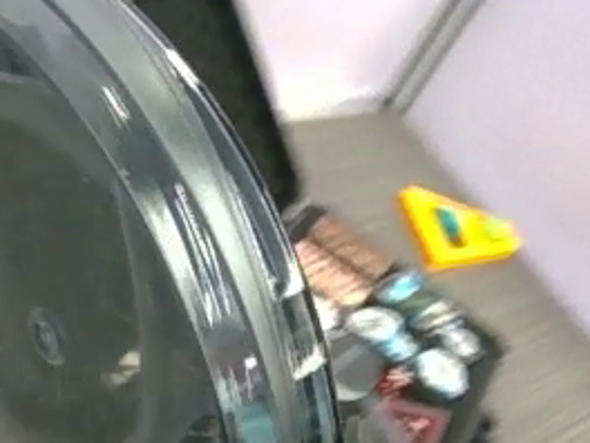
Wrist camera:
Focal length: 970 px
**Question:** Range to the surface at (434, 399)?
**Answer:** around 72.7 centimeters

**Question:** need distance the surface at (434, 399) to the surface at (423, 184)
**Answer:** around 36.9 centimeters

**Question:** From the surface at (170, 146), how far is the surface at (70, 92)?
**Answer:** around 1.6 centimeters

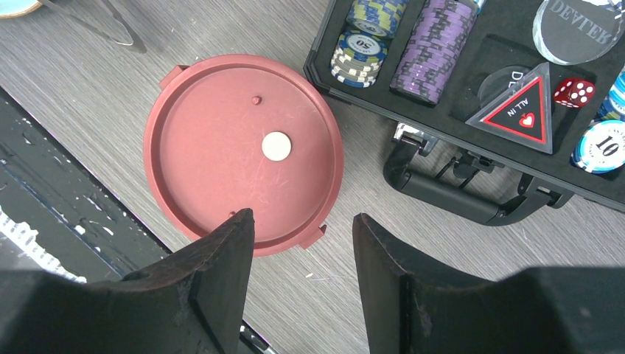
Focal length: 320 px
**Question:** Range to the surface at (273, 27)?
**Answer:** around 30.0 centimeters

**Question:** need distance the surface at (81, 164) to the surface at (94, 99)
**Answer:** around 7.3 centimeters

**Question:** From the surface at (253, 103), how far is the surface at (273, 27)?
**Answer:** around 11.7 centimeters

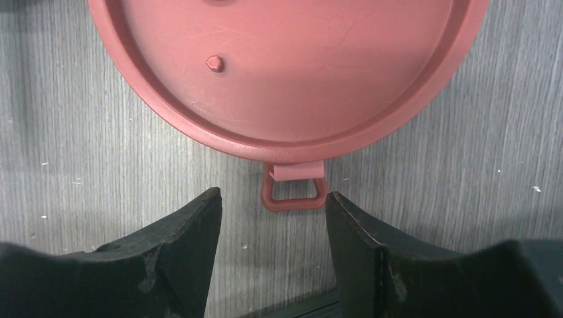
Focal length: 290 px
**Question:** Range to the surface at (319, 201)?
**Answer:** around 16.8 centimeters

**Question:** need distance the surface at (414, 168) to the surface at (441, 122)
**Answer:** around 3.3 centimeters

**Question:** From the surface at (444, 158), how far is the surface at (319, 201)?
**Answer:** around 8.7 centimeters

